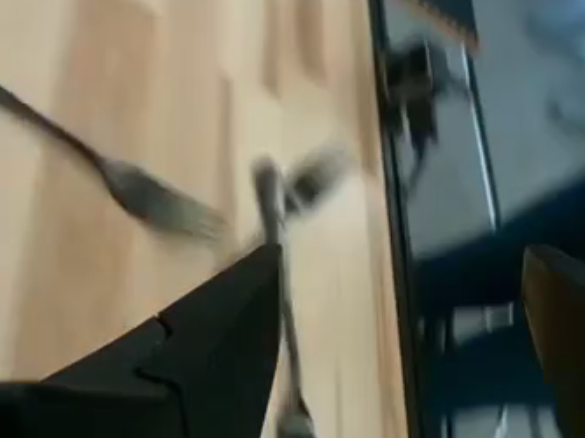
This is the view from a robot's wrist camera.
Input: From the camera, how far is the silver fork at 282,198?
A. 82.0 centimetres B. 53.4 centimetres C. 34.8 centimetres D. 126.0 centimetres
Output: C.
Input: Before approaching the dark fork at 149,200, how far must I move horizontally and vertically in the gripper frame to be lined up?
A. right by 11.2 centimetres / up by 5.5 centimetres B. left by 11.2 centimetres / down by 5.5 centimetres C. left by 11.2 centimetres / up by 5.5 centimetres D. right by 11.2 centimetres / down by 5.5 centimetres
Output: B.
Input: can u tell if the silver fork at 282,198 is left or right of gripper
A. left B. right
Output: A.
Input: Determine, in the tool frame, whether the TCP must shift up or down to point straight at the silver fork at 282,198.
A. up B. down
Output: B.
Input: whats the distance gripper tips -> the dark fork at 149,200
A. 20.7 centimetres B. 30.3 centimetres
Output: A.
